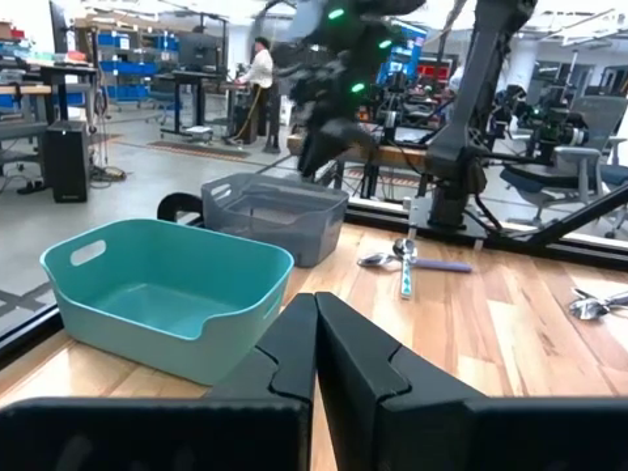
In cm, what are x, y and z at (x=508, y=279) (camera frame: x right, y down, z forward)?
(27.1, 6.2, 61.7)

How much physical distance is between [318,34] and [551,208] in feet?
8.31

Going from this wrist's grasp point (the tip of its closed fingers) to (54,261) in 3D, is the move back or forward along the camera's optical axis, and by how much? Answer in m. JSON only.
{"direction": "forward", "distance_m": 0.249}

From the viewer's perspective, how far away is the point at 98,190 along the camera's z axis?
344.4 centimetres

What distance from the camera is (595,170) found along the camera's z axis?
7.695 ft

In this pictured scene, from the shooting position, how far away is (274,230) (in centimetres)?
57.0

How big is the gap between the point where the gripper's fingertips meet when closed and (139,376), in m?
0.29

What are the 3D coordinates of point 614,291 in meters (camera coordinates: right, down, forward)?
(0.415, 0.077, 0.619)

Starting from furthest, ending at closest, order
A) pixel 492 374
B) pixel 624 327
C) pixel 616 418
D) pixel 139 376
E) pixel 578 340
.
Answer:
pixel 624 327, pixel 578 340, pixel 492 374, pixel 139 376, pixel 616 418

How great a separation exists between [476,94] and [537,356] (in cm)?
40.7

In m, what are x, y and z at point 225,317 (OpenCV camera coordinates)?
(-0.066, 0.061, 0.310)

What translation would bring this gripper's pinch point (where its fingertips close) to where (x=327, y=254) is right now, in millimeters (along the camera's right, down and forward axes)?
(17, 7, 505)

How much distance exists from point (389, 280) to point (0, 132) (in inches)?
142.51

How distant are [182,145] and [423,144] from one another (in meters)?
3.99

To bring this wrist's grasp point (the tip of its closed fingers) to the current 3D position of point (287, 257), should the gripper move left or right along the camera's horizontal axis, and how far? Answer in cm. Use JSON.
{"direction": "left", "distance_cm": 2.8}

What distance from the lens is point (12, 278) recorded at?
2001 millimetres

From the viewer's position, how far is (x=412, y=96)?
2.11m

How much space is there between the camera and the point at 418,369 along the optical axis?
0.07 m

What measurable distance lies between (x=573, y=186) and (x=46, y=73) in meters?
3.86

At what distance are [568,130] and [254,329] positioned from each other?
5.625ft

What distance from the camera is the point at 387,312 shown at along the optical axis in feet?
1.61

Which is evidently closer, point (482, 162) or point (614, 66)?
point (482, 162)

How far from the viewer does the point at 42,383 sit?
313 millimetres

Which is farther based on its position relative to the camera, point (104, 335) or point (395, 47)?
point (395, 47)

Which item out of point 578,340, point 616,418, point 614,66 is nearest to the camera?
point 616,418

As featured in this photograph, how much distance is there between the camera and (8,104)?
3442mm

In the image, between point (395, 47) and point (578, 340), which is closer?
point (578, 340)
